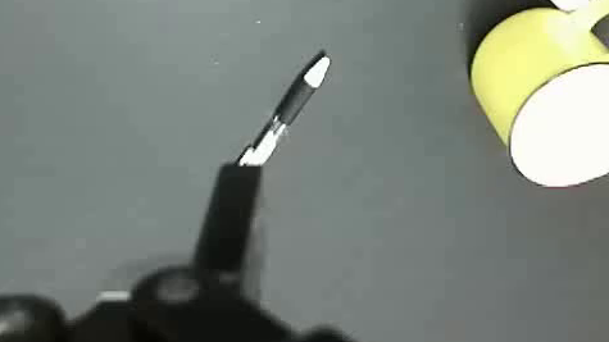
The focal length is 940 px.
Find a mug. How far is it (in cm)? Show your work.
Location: (562, 92)
Endpoints: (553, 9), (589, 180)
Size in the image = √((589 − 553)² + (180 − 9)²) = 175 px
Real size ≈ 11.3 cm
Depth = focal length × real size / size in the image = 940 × 11.3 / 175 = 60.7 cm
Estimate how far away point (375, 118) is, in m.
0.66
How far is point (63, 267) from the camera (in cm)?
65.7
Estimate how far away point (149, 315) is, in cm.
11.0
